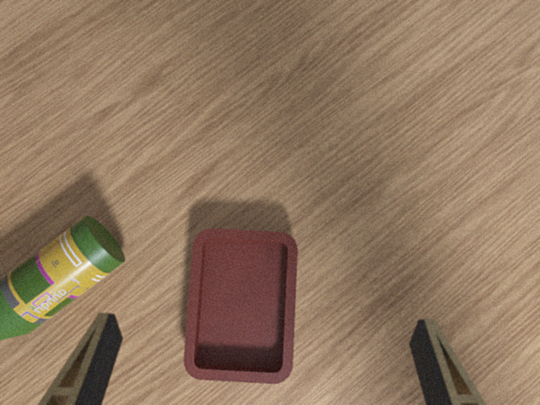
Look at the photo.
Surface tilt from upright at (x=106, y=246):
1 deg
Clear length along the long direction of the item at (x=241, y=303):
11 centimeters
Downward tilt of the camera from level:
81 deg
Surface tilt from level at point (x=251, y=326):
0 deg
